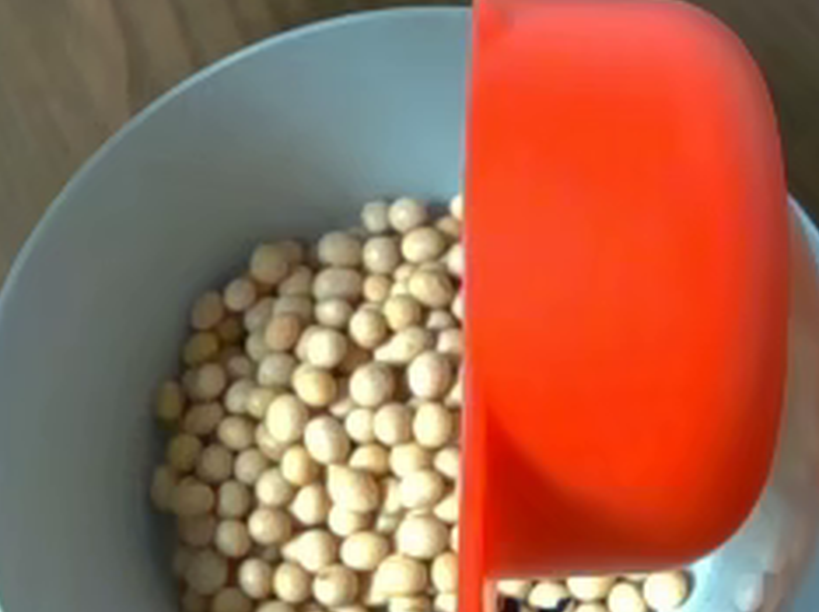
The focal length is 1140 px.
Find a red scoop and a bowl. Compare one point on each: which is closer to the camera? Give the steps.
Red scoop: pixel (624, 173), depth: about 9.5 cm
Bowl: pixel (313, 124), depth: about 19.0 cm
Compare the depths: 9.5 < 19.0
Answer: red scoop
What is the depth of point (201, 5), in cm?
29.4
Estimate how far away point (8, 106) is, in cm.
29.2
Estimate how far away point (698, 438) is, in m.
0.093
